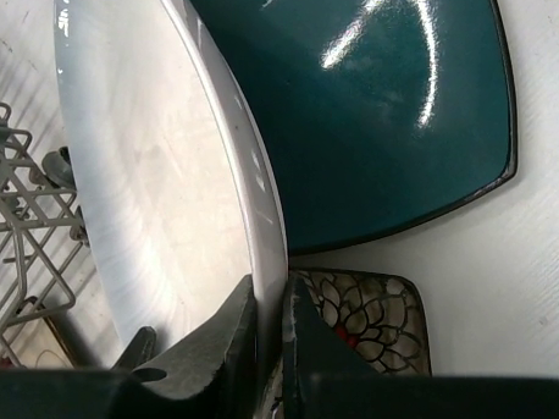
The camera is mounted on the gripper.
Camera distance of the teal plate at <378, 92>, in metres? Roughly is fine. Answer in JSON. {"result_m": 0.25}
Which sits further from the lens, the surface at <120, 291> or the surface at <103, 323>? Answer in JSON. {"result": "surface at <103, 323>"}
Determine the additional camera distance of the surface at <33, 292> over the surface at <429, 17>. Measure in metres. Roughly is fine. Answer in JSON. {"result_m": 0.15}
Depth of the surface at <394, 48> from the viewer, in metres? Roughly is fine. Answer in JSON. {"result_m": 0.25}
Less than 0.5 m between the lens and the surface at <308, 187>? Answer in JSON. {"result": true}
How far is the surface at <479, 364> from where the picture was taken, in metres? Roughly is fine. Answer in JSON. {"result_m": 0.25}
Say how far the surface at <394, 48> is from the teal plate at <378, 92>. Measure in metres. Roughly is fine. Answer in JSON. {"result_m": 0.02}
